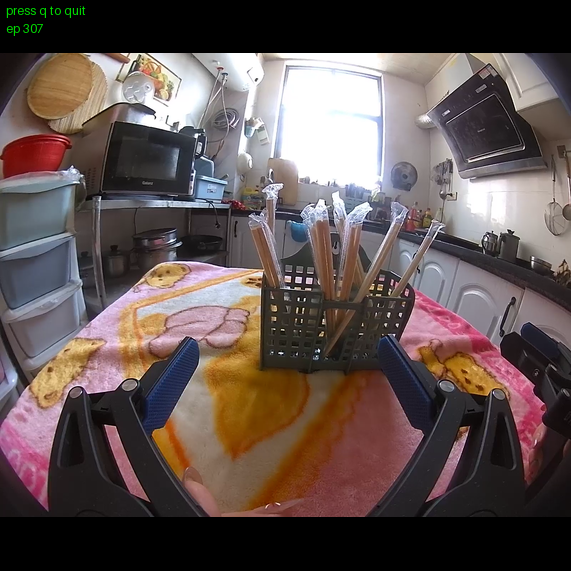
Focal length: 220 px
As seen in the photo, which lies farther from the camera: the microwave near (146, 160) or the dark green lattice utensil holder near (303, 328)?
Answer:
microwave
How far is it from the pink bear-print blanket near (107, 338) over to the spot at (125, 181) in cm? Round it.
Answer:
59
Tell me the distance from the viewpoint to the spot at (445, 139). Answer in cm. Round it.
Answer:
108
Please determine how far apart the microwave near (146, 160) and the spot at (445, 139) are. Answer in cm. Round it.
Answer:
192
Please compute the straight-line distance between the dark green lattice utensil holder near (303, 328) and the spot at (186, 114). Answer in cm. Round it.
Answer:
178
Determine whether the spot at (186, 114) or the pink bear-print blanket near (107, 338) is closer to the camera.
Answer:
pink bear-print blanket near (107, 338)
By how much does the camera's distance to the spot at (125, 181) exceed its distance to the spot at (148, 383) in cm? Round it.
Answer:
48
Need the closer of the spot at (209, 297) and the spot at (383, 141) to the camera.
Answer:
spot at (209, 297)
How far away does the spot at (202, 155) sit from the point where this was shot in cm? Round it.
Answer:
104
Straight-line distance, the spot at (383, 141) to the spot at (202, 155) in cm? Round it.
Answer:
178
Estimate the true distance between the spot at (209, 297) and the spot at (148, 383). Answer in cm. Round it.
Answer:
39
